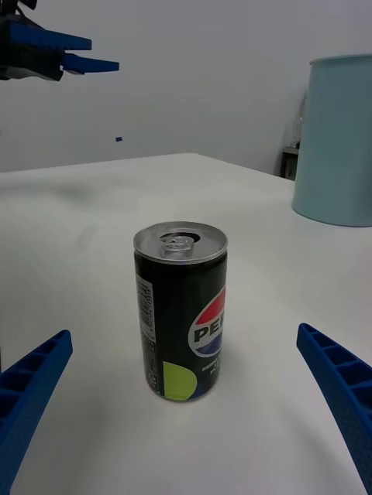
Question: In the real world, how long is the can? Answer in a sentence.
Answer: It's 11.3 centimetres long.

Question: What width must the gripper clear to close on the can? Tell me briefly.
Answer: Looks like 4.9 centimetres.

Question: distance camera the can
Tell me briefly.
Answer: 15.8 centimetres, roughly.

